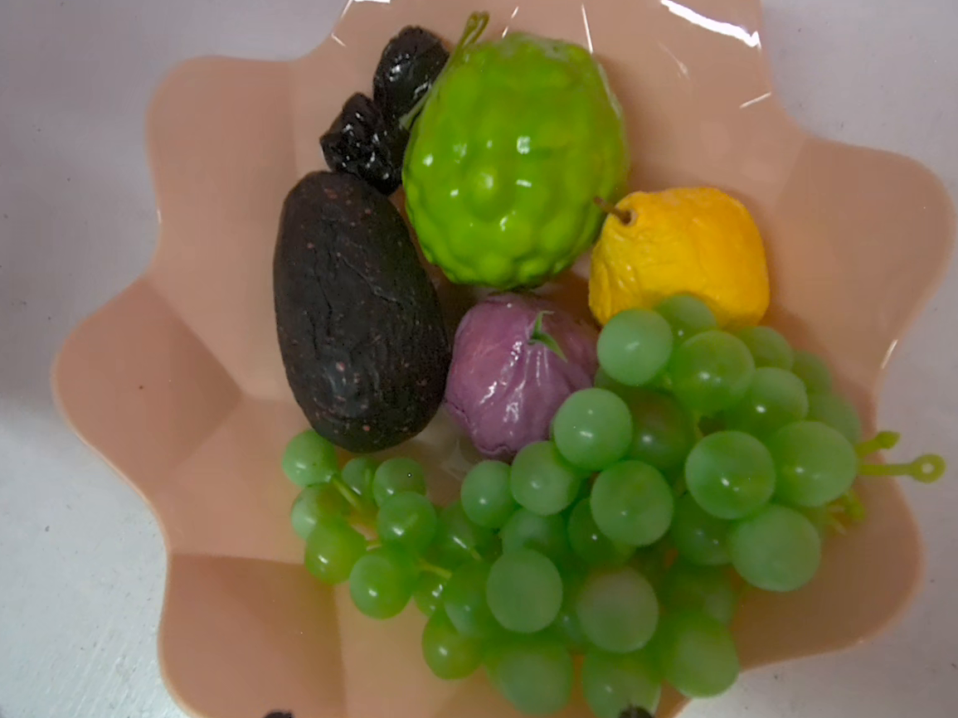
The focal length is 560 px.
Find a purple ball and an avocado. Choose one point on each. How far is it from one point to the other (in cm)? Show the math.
Purple ball: pixel (512, 381), depth ≈ 16.4 cm
Avocado: pixel (362, 333), depth ≈ 16.6 cm
Gap in the image plane ≈ 4.6 cm
Depth gap = 16.6 - 16.4 = 0.2 cm
Distance = √(gap in the image plane² + depth gap²) = √(4.6² + 0.2²) = 4.6 cm
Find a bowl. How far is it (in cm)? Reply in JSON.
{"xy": [174, 395], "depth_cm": 18.6}
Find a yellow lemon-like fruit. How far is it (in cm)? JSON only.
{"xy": [678, 244], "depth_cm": 15.0}
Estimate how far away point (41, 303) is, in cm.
25.4
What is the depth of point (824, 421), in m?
0.140
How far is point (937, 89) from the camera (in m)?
0.225
